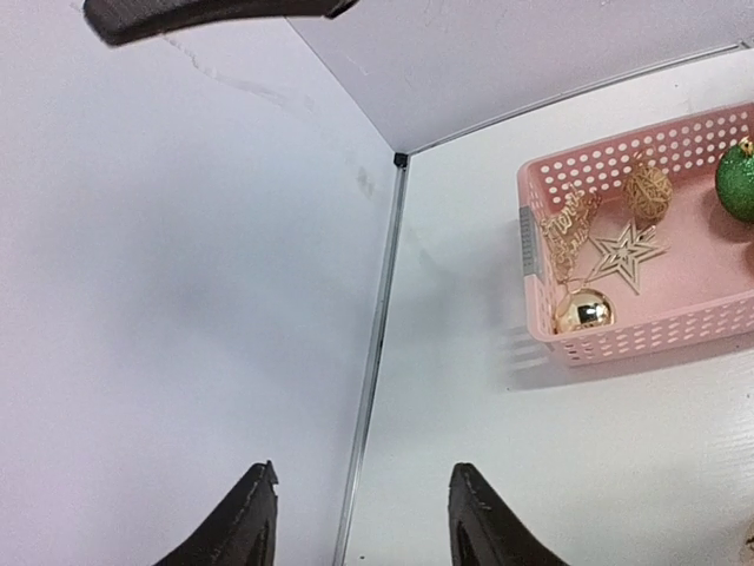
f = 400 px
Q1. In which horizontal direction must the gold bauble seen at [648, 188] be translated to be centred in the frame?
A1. left

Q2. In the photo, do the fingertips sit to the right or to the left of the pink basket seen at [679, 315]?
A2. left

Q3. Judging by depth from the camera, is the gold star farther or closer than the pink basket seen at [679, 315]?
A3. farther

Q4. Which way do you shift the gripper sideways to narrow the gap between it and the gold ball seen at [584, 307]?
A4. right

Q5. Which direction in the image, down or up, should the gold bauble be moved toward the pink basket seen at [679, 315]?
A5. down

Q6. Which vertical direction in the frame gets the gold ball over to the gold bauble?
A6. up

